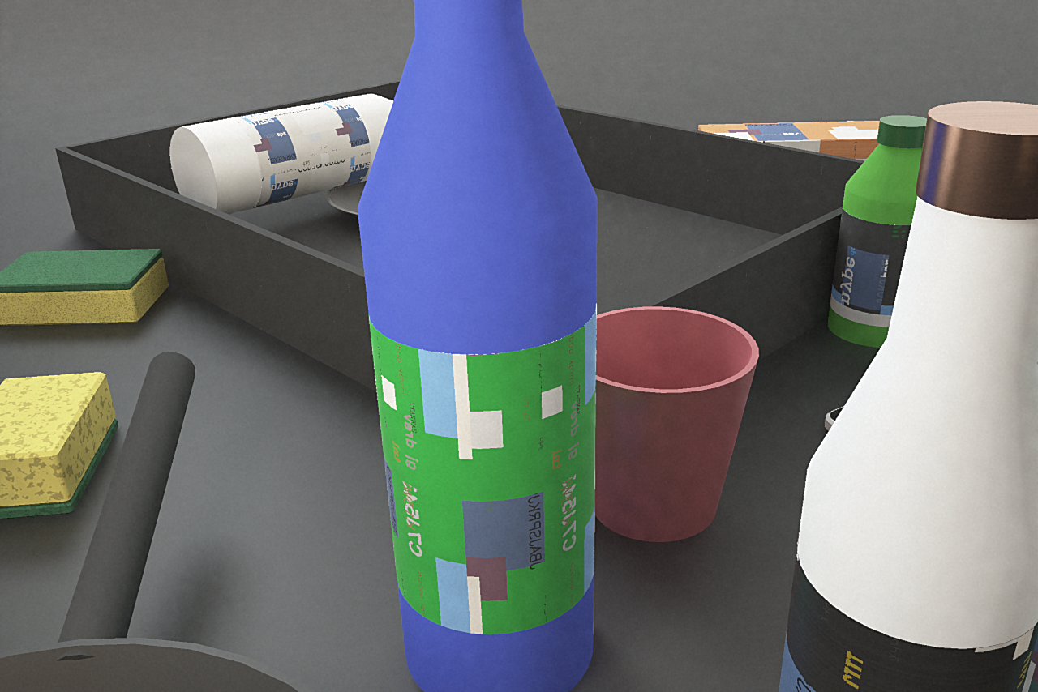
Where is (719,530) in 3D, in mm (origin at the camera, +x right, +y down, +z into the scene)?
(94, 87, 447)

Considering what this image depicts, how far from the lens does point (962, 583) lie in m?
0.212

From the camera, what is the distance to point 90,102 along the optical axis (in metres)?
1.383

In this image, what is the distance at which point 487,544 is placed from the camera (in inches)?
12.45

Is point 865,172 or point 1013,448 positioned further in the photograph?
point 865,172

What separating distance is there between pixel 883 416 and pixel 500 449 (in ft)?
0.402

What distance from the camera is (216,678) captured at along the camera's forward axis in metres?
0.320

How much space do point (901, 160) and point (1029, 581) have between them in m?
0.408

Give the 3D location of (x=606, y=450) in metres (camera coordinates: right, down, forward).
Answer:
(0.039, 0.047, 0.422)

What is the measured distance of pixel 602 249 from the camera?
2.549 feet

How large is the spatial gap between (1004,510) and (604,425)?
0.709ft

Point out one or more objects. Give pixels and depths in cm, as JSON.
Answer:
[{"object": "sponge", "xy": [81, 287], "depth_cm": 66.4}, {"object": "bottle", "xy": [278, 153], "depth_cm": 78.3}]

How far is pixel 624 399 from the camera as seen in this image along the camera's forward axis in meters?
0.398

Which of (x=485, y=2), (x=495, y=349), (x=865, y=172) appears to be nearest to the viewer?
(x=485, y=2)

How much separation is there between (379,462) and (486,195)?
0.269 m

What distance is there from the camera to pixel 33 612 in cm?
40.9

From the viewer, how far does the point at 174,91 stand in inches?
56.54

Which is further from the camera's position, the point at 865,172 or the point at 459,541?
the point at 865,172
